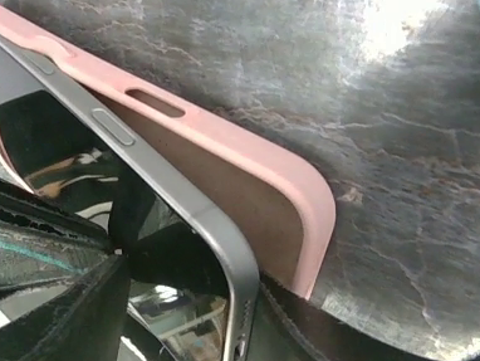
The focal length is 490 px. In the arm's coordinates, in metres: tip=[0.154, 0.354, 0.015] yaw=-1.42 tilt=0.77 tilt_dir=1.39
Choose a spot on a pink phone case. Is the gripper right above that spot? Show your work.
Pink phone case: at (269, 190)
Spot straight below the gripper: (175, 263)
Error right in the picture ≈ 0.028 m
Error up in the picture ≈ 0.040 m
Picture right, in the arm's axes = (cos(yaw), sin(yaw)) = (cos(-1.42), sin(-1.42)) = (0.150, -0.989)
Picture up, in the arm's axes = (-sin(yaw), cos(yaw)) = (0.989, 0.150)
Move = error right × picture right + error up × picture up = 0.028 × (0.150, -0.989) + 0.040 × (0.989, 0.150) = (0.044, -0.022) m
New position = tip + move = (0.154, 0.354) + (0.044, -0.022) = (0.198, 0.332) m
Distance to move = √(0.044² + (-0.022)²) = 0.049 m
Lined up (within 0.02 m)? 0.049 ≥ 0.02, so no
